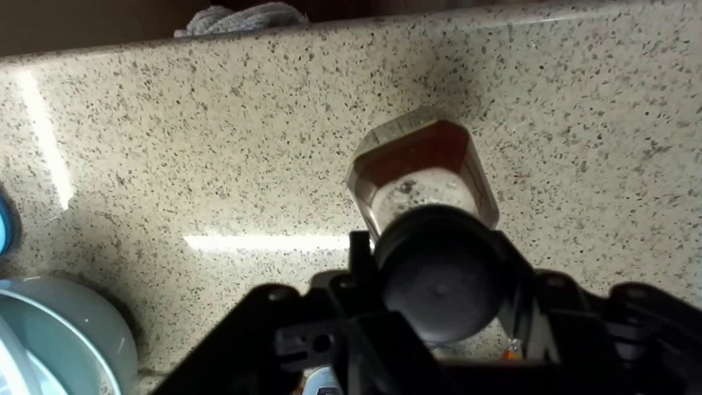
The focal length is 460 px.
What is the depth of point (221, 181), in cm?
43.7
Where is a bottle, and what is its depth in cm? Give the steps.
Position in the image: (416, 168)
Edges: (357, 206), (479, 159)
Size in pixels = sqrt((479 - 357)**2 + (206 - 159)**2) = 131 px
Real size ~ 6.0 cm
Distance = focal length * real size / size in pixels = 460 * 6.0 / 131 = 21.1 cm
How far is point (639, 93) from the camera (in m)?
0.340
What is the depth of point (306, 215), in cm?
43.3
